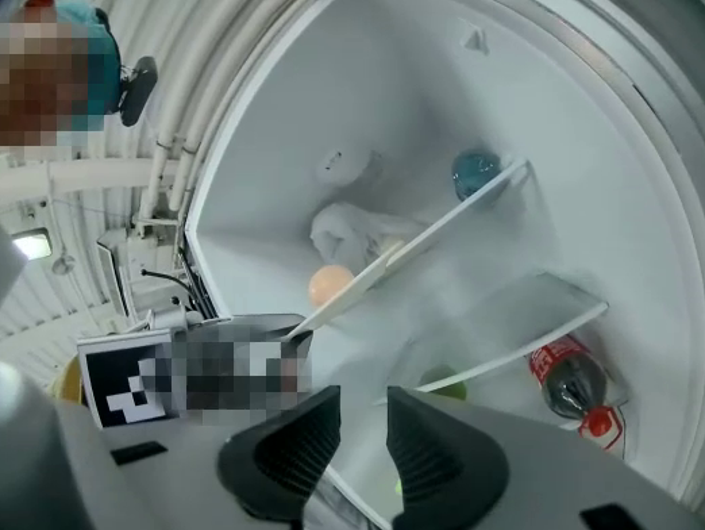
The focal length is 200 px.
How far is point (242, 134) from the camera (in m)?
0.193
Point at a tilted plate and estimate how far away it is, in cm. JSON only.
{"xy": [504, 334], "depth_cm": 45.7}
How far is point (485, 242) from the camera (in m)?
0.442
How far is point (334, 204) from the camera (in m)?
0.400
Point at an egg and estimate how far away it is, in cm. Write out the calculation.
Position in the image: (332, 283)
Endpoints: (309, 301), (343, 266)
Span in the image = sqrt((343 - 309)**2 + (301 - 266)**2) = 49 px
Actual span ~ 4.7 cm
Distance from the camera = focal length * actual span / span in the image = 200 * 4.7 / 49 = 19.2 cm
